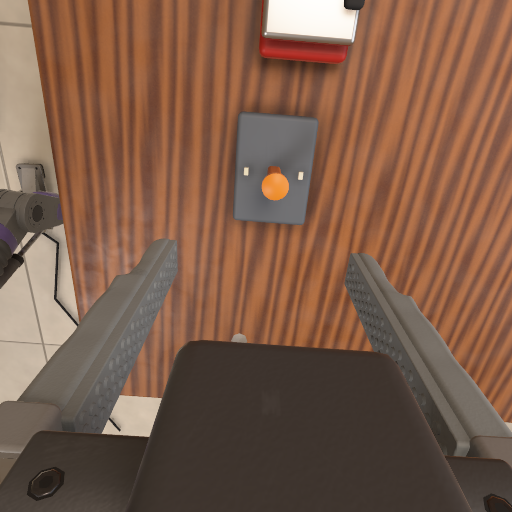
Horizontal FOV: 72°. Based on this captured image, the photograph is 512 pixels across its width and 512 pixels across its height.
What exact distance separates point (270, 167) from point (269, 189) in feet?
0.211

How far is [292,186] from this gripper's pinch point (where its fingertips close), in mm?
313

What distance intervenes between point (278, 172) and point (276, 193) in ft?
0.126

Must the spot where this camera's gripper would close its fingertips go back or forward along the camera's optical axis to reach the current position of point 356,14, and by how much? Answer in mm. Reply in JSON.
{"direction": "forward", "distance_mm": 193}

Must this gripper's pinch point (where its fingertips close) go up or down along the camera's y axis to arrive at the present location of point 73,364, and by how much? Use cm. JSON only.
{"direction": "down", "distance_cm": 2.4}

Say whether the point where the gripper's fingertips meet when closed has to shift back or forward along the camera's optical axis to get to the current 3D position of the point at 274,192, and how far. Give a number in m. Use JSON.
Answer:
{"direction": "forward", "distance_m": 0.218}

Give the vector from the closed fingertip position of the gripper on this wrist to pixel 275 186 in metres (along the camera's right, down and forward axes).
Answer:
(0.018, -0.078, 0.215)

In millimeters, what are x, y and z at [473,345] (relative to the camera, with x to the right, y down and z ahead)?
(365, 150, 594)

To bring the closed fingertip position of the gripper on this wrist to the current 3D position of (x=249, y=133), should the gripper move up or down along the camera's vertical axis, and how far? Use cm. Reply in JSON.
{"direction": "up", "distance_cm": 15.5}

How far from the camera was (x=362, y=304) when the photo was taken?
0.142 m

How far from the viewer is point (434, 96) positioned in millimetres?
436

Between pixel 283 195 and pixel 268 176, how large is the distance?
1.06 inches

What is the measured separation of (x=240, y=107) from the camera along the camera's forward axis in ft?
1.462

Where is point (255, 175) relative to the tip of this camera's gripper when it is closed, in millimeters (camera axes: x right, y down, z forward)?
(-4, -107, 290)

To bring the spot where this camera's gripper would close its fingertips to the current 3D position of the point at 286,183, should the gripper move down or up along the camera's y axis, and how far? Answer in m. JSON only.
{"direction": "up", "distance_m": 0.082}

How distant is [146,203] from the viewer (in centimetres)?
50.0

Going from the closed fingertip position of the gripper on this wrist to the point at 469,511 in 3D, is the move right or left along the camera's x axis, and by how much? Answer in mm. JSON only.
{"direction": "right", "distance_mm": 16}

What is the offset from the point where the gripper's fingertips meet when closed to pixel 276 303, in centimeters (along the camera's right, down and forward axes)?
(3.0, 7.3, 39.7)

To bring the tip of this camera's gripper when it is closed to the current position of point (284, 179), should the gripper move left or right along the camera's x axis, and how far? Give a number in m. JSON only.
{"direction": "right", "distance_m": 0.028}

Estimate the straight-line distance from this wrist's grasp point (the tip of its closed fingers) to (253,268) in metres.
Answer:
0.372
